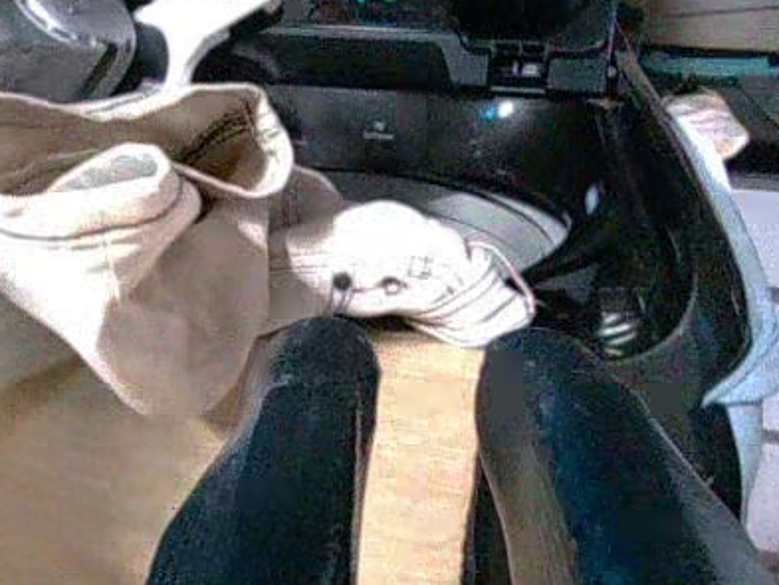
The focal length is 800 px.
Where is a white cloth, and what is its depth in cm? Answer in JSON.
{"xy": [133, 219], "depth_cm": 23.6}
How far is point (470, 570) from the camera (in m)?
0.403
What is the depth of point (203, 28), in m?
0.393
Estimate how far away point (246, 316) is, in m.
0.319
